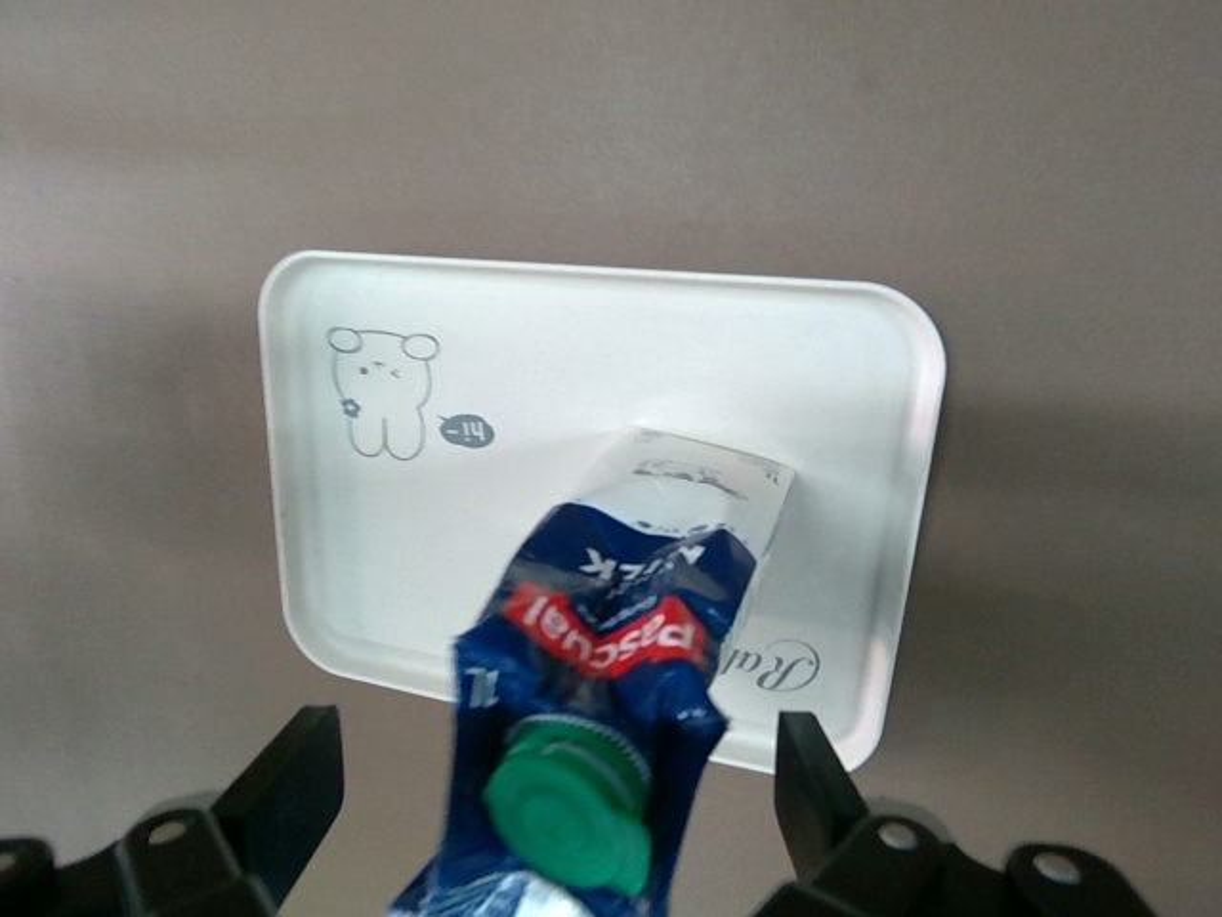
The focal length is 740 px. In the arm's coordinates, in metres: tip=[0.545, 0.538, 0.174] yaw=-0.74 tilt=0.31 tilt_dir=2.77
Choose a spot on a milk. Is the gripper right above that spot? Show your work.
Milk: pixel (621, 633)
Going straight down, the gripper lands at: (566, 730)
Offset right in the picture ≈ 0.011 m
Offset up in the picture ≈ 0.022 m
Picture right, in the arm's axes = (cos(yaw), sin(yaw)) = (cos(-0.74), sin(-0.74)) = (0.738, -0.674)
Picture up, in the arm's axes = (-sin(yaw), cos(yaw)) = (0.674, 0.738)
Move = offset right × picture right + offset up × picture up = 0.011 × (0.738, -0.674) + 0.022 × (0.674, 0.738) = (0.023, 0.009) m
Goal = tip + move = (0.545, 0.538) + (0.023, 0.009) = (0.568, 0.547) m
Length of the move = √(0.023² + 0.009²) = 0.025 m
Lined up (within 0.02 m)? 0.025 ≥ 0.02, so no
